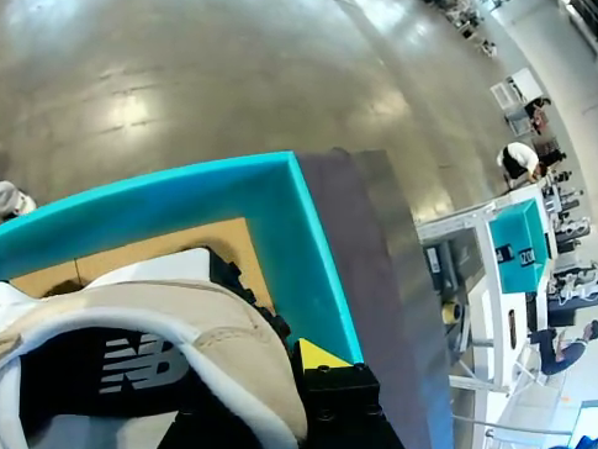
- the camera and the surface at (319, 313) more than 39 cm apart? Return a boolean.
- False
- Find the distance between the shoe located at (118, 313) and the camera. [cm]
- 6.4 cm
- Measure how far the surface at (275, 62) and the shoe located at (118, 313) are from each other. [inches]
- 72.8 in
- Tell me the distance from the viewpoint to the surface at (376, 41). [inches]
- 91.1 in
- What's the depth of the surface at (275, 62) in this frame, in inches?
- 59.8 in
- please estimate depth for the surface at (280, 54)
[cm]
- 156.2 cm
